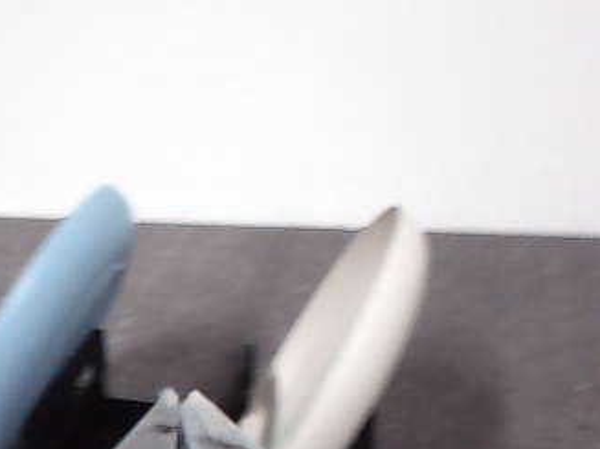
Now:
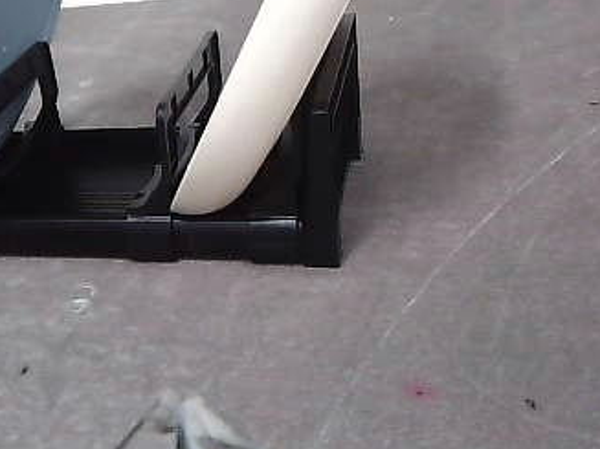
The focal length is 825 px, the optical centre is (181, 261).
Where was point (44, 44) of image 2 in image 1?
[100, 331]
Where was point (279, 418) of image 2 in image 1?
out of view
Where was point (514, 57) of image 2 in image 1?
[515, 355]
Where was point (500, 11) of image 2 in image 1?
[504, 293]
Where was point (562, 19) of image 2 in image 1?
[560, 313]
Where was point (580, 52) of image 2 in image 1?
[575, 358]
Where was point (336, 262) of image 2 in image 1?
out of view
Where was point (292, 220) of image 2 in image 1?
out of view
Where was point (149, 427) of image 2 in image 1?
on the gripper
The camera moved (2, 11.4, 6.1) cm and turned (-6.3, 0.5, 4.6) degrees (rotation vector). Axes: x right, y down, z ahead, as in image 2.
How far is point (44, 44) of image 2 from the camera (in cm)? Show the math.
Match in image 1: (100, 331)
Lens distortion: small
Corrected for the turn = (100, 331) rotated by (6.3, -0.5, -4.6) degrees = (95, 247)
Disparity in y = 247 − 44 = 203 px
Pixels from centre = 247 − 261 = -14 px
Depth = (focal length × move down − pixels from centre × move ahead) / disparity = (825 × 11.4 − (-14) × 6.1) / 203 = (9405 − (-85.4)) / 203 = 9490.4 / 203 = 46.8 cm
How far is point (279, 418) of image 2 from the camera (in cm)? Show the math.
Match in image 1: out of view, so can't triangulate
Depth ≈ 30.1 cm
